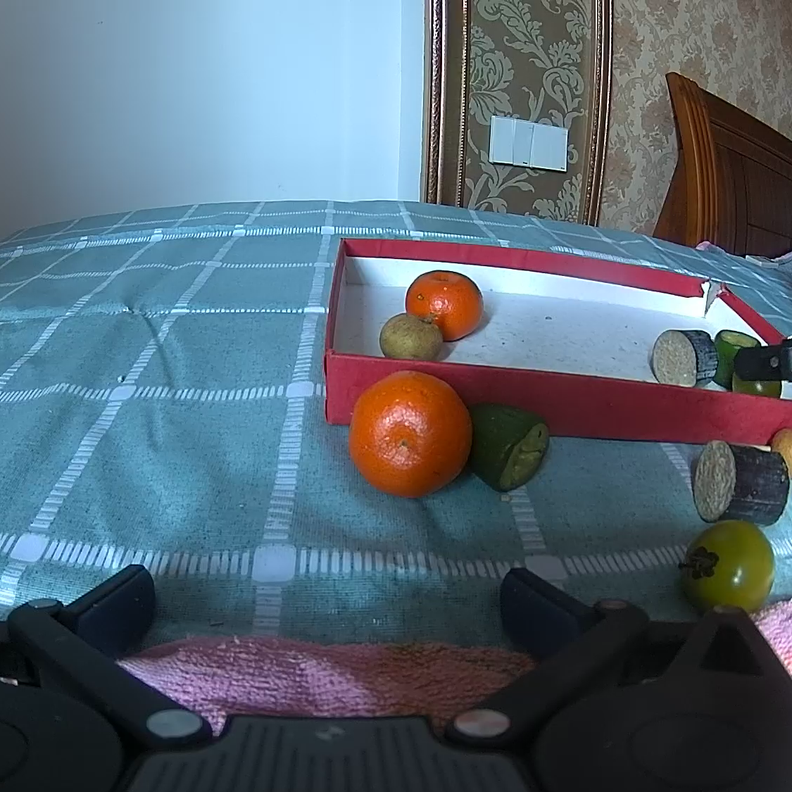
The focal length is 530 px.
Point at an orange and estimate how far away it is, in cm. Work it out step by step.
Position in the image: (411, 427)
Edge pixels: (397, 495), (424, 374)
Size in the image = sqrt((424 - 397)^2 + (495 - 374)^2) = 124 px
Actual size ≈ 4.2 cm
Distance from the camera = focal length * actual size / size in the image = 530 * 4.2 / 124 = 18.0 cm
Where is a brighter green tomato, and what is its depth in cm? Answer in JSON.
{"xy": [728, 567], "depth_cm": 12.3}
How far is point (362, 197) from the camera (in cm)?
87.4
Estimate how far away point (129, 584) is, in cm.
12.2
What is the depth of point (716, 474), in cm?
16.8
